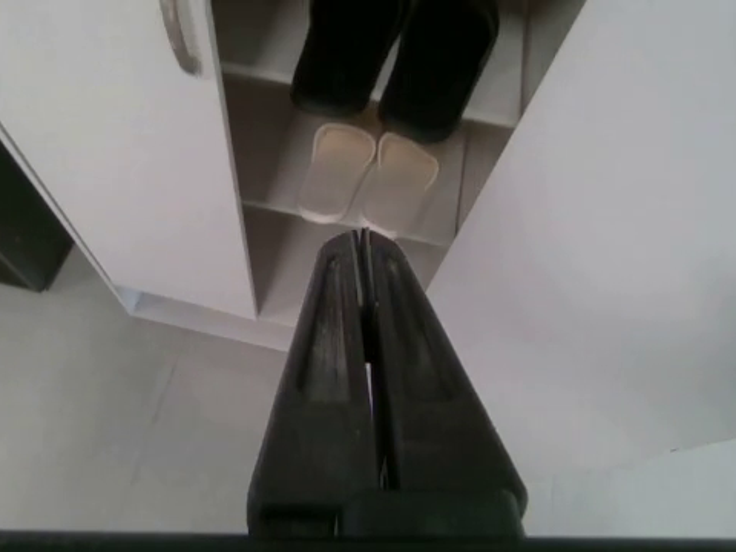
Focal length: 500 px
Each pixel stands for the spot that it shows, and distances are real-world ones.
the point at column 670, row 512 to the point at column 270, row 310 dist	28.5 inches
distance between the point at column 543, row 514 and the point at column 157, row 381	27.7 inches
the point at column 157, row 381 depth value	35.7 inches
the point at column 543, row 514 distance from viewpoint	32.3 inches
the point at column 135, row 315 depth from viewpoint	37.8 inches
